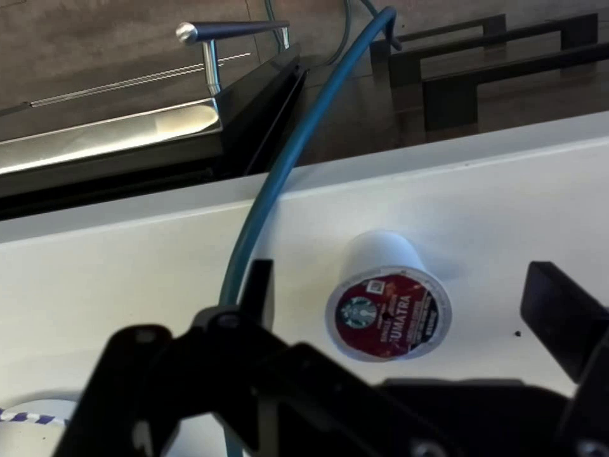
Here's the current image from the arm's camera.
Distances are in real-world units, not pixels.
Straight-line distance, pixel (85, 405) to pixel (572, 50): 33.2 centimetres.
In camera coordinates, pixel (158, 73) has a depth of 107.4 centimetres.
In camera coordinates, pixel (547, 184) has a depth of 21.1 centimetres.
Pixel (572, 50) is more remote from the camera than pixel (65, 251) by 6.0 centimetres.
The z-distance from the camera to pixel (428, 347) is 19.3 centimetres.
The straight-line distance between pixel (428, 347) and pixel (158, 73) is 104.3 centimetres.
The distance between the camera and pixel (85, 405) comes out to 8.7 centimetres.
